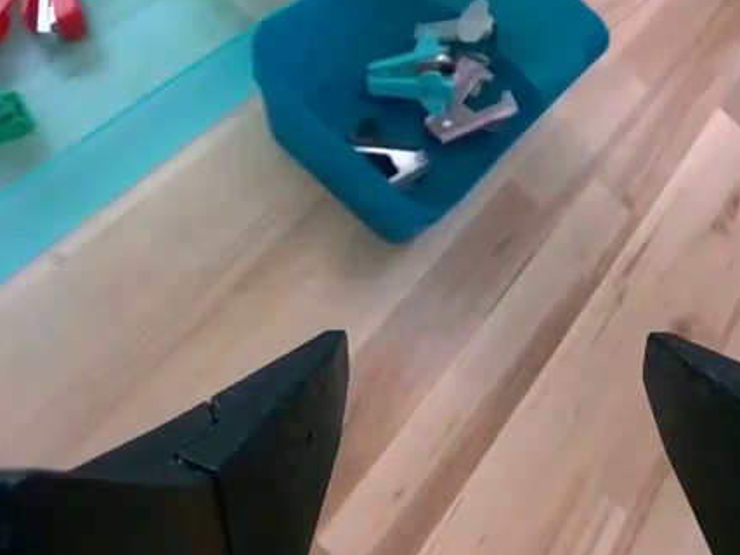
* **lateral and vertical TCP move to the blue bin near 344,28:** left: 70 mm / up: 76 mm
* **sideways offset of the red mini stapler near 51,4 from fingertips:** left: 218 mm
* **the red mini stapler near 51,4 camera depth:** 291 mm
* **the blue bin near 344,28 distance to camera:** 325 mm
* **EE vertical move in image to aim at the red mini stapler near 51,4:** up
